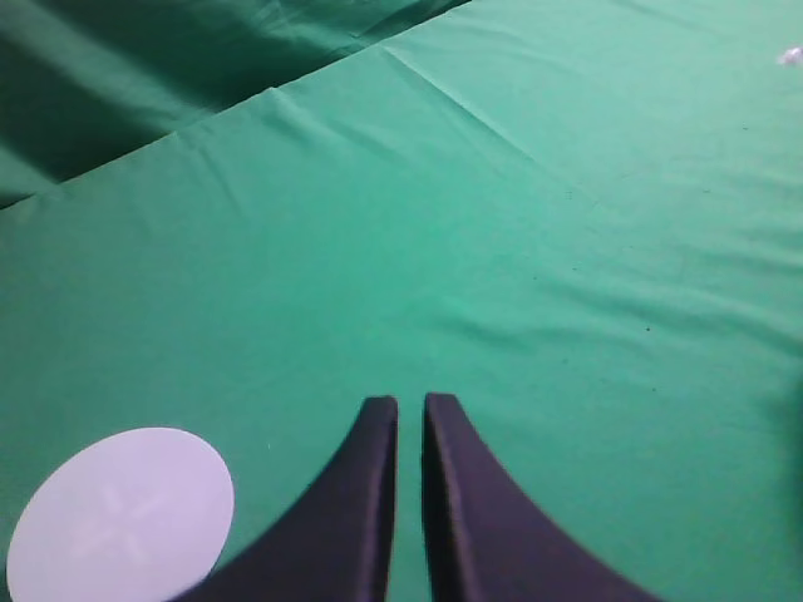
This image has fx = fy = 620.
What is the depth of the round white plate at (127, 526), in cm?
35.6
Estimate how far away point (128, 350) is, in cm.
44.1
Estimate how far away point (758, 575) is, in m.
0.269
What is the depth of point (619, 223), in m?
0.427
